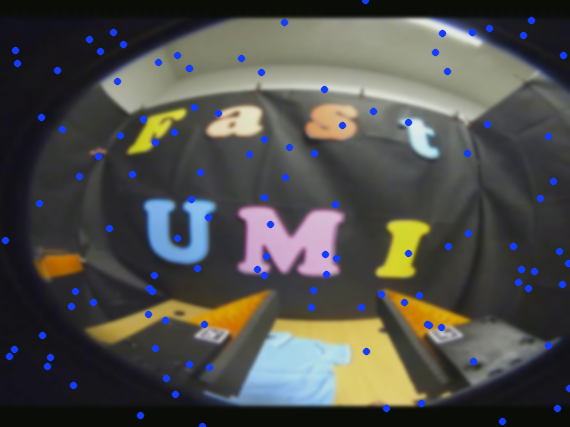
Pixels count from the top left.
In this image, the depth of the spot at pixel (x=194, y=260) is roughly 27.4 inches.
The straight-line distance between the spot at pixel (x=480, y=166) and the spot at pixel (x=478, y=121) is 11.3 inches.
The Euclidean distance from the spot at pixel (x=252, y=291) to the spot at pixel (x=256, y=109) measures 31.2 inches.
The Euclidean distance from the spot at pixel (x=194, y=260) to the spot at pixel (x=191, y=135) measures 21.9 inches.
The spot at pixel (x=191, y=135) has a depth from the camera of 27.8 inches.
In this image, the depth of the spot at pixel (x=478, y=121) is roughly 20.4 inches.
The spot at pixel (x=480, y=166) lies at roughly 21.7 inches from the camera.
